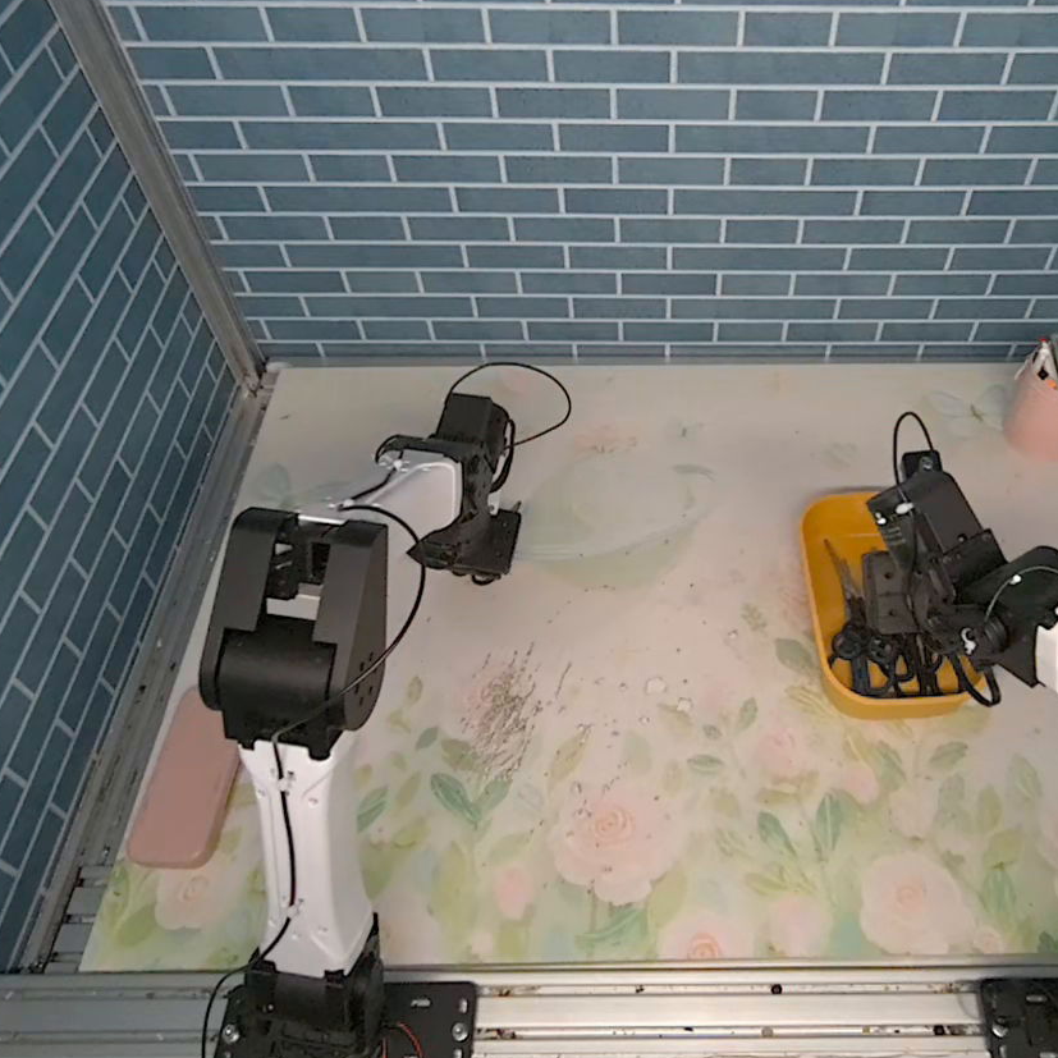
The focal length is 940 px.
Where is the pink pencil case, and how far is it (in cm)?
(166, 828), 86.8 cm
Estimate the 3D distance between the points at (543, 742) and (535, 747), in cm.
0.9
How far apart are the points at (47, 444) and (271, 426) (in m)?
0.322
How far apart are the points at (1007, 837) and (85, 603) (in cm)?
90.1
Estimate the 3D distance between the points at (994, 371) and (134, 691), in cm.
108.1
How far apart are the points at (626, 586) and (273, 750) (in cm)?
50.0
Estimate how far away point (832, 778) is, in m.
0.893
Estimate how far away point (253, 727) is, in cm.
57.5
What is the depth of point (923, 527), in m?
0.662
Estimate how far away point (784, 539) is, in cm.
108.5
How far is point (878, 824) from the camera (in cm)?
86.5
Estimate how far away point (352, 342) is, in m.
1.248
